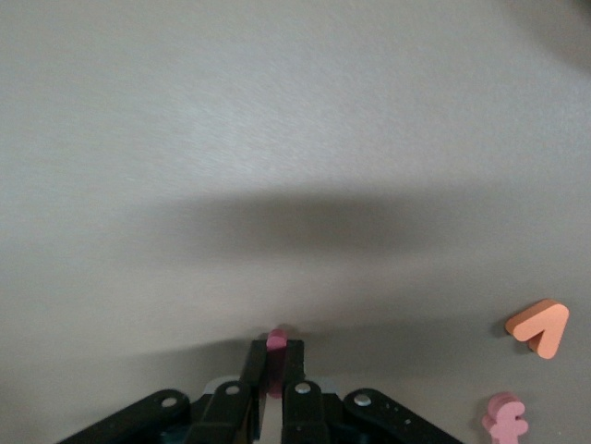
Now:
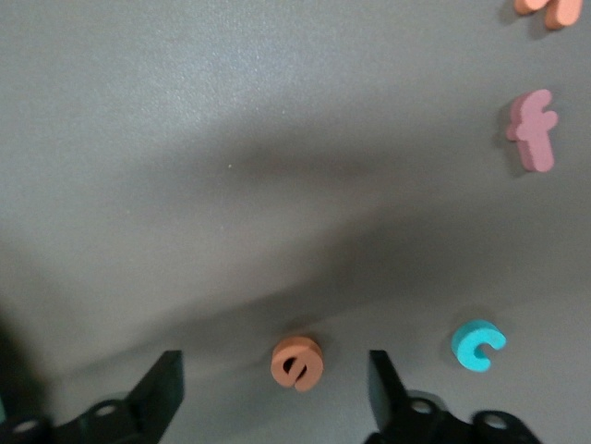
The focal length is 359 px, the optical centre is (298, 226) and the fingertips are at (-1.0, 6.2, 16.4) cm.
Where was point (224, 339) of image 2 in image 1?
out of view
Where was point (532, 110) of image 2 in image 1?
[507, 415]
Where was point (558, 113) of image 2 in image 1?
[529, 423]
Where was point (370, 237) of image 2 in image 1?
out of view
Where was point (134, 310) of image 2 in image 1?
out of view
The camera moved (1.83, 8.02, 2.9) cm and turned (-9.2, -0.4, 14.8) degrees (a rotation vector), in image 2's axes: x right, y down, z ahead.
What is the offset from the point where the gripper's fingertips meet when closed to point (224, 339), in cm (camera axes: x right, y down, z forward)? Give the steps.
Same point in image 1: out of view, so can't triangulate
Estimated depth: about 17.5 cm
Right of the camera = (x - centre x) * depth / focal length = (224 - 298) * 17.5 / 359 = -3.6 cm
Down from the camera = (y - centre y) * depth / focal length = (339 - 226) * 17.5 / 359 = 5.5 cm
From the fingertips = (right, down, depth) - fingertips = (-3.6, 5.5, 17.5) - (-1.0, 6.2, 16.4) = (-2.6, -0.7, 1.1) cm
Between the fingers? maybe
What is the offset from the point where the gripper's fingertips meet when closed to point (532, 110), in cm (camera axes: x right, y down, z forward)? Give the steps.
Same point in image 1: (507, 415)
Lens distortion: small
Without the rotation = (507, 415) rotated by (9.2, 0.4, -14.8) degrees = (531, 293)
Disparity in y = 293 - 110 = 183 px
Pixels from centre = 293 - 226 = 67 px
Depth = (focal length * move down - pixels from centre * move ahead) / disparity = (359 * 8.02 - 67 * 2.9) / 183 = (2879.18 - 194.3) / 183 = 2684.88 / 183 = 14.7 cm
Right of the camera = (x - centre x) * depth / focal length = (532 - 298) * 14.7 / 359 = 9.6 cm
Down from the camera = (y - centre y) * depth / focal length = (110 - 226) * 14.7 / 359 = -4.7 cm
From the fingertips = (right, down, depth) - fingertips = (9.6, -4.7, 14.7) - (-1.0, 6.2, 16.4) = (10.6, -10.9, -1.7) cm
Between the fingers? no
